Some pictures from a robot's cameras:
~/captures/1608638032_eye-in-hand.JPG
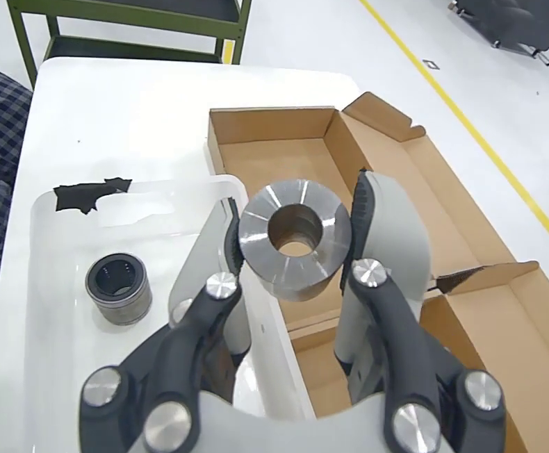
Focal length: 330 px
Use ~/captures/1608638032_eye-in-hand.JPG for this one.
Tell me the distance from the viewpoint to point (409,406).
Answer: Maybe 6.0cm.
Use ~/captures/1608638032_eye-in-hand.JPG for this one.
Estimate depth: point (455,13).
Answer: It's 290.4cm away.
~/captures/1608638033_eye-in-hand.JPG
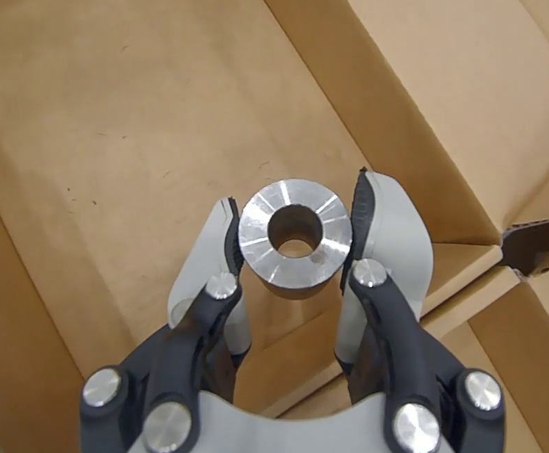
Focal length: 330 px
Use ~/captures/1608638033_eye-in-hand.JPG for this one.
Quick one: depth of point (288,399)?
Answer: Roughly 12.7cm from the viewpoint.
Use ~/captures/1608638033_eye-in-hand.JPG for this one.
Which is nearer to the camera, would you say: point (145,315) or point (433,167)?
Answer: Point (433,167), by the look of it.
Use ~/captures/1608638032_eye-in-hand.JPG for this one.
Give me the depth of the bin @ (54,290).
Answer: It's 36.6cm away.
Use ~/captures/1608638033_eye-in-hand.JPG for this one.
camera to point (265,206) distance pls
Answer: It's 11.3cm away.
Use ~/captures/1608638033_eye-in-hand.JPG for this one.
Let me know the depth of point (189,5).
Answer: It's roughly 20.2cm from the lens.
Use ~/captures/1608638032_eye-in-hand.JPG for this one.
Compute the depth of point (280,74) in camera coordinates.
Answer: It's roughly 65.5cm from the lens.
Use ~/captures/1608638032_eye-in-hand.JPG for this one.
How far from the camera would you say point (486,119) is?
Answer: 191.6cm.
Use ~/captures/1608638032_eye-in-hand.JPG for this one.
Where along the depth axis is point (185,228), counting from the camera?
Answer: 42.9cm.
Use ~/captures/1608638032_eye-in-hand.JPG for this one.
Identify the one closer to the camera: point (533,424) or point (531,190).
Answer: Point (533,424) is in front.
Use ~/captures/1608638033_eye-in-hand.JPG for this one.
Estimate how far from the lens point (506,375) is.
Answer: The camera is 18.0cm from point (506,375).
